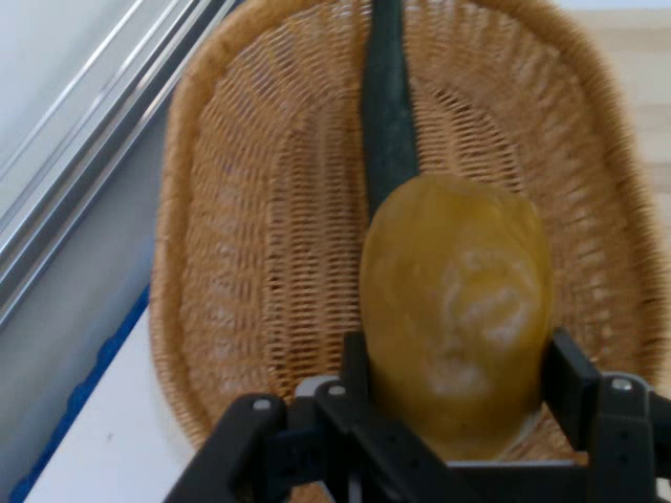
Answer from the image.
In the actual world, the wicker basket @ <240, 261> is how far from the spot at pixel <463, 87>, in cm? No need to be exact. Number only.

20

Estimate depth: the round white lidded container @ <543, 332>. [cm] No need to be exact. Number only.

Not found.

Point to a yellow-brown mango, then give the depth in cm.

<458, 325>, 15 centimeters

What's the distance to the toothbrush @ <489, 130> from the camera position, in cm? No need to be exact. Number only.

Not found.

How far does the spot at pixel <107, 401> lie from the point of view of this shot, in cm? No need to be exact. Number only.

38

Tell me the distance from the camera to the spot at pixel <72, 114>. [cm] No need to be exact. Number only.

47

